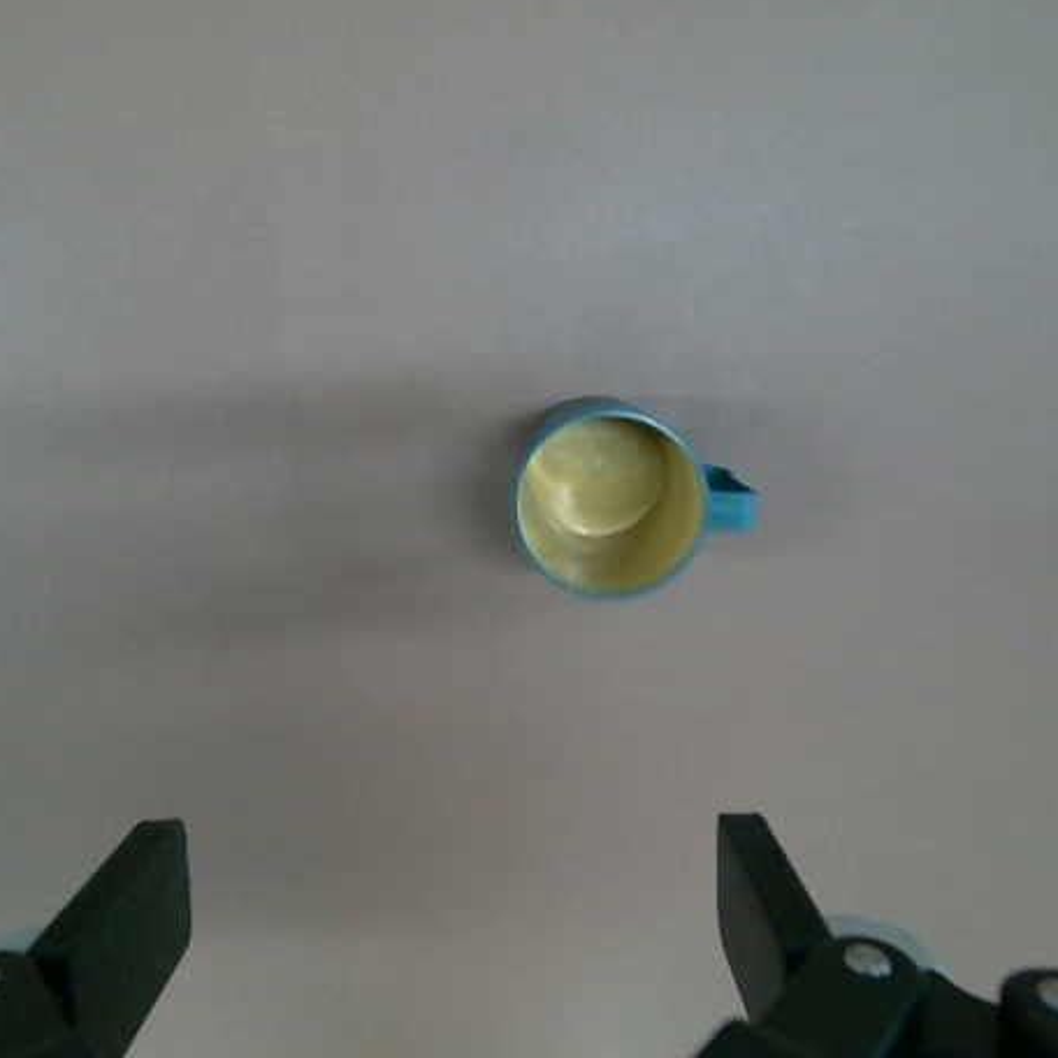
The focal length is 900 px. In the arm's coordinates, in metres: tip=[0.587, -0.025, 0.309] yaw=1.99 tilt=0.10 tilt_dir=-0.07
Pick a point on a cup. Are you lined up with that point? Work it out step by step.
Cup: pixel (618, 502)
Spot straight below the gripper: (512, 512)
Gap right in the image ≈ 0.053 m
Gap up in the image ≈ -0.001 m
Image right, in the arm's axes = (cos(yaw), sin(yaw)) = (cos(1.99), sin(1.99)) = (-0.407, 0.913)
Image up, in the arm's axes = (-sin(yaw), cos(yaw)) = (-0.913, -0.407)
Move = gap right × image right + gap up × image up = 0.053 × (-0.407, 0.913) + (-0.001) × (-0.913, -0.407) = (-0.021, 0.049) m
New position = tip + move = (0.587, -0.025) + (-0.021, 0.049) = (0.566, 0.024) m
Length of the move = √((-0.021)² + 0.049²) = 0.053 m
Lined up (within 0.02 m)? 0.053 ≥ 0.02, so no
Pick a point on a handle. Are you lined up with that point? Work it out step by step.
Handle: pixel (732, 499)
Spot straight below the gripper: (512, 512)
Gap right in the image ≈ 0.097 m
Gap up in the image ≈ 0.015 m
Image right, in the arm's axes = (cos(yaw), sin(yaw)) = (cos(1.99), sin(1.99)) = (-0.407, 0.913)
Image up, in the arm's axes = (-sin(yaw), cos(yaw)) = (-0.913, -0.407)
Move = gap right × image right + gap up × image up = 0.097 × (-0.407, 0.913) + 0.015 × (-0.913, -0.407) = (-0.053, 0.082) m
New position = tip + move = (0.587, -0.025) + (-0.053, 0.082) = (0.534, 0.057) m
Length of the move = √((-0.053)² + 0.082²) = 0.098 m
Lined up (within 0.02 m)? 0.098 ≥ 0.02, so no
